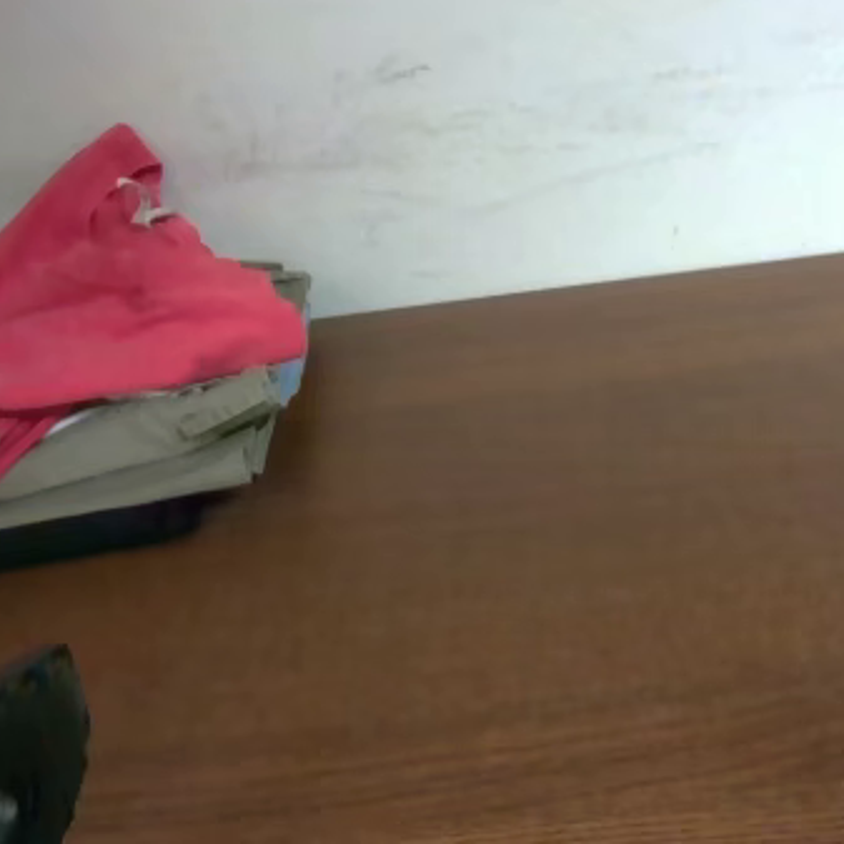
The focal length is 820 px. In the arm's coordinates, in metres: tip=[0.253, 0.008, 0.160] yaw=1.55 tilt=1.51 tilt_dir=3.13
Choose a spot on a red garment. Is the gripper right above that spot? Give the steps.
Red garment: at (98, 309)
Where the gripper would land: below the image
Error right in the image ≈ -0.221 m
Error up in the image ≈ 0.340 m
Image right, in the arm's axes = (cos(yaw), sin(yaw)) = (cos(1.55), sin(1.55)) = (0.021, 1.000)
Image up, in the arm's axes = (-sin(yaw), cos(yaw)) = (-1.000, 0.021)
Move = error right × image right + error up × image up = -0.221 × (0.021, 1.000) + 0.340 × (-1.000, 0.021) = (-0.345, -0.214) m
Goal = tip + move = (0.253, 0.008) + (-0.345, -0.214) = (-0.092, -0.206) m
Length of the move = √((-0.345)² + (-0.214)²) = 0.406 m
Lined up (within 0.02 m)? 0.406 ≥ 0.02, so no
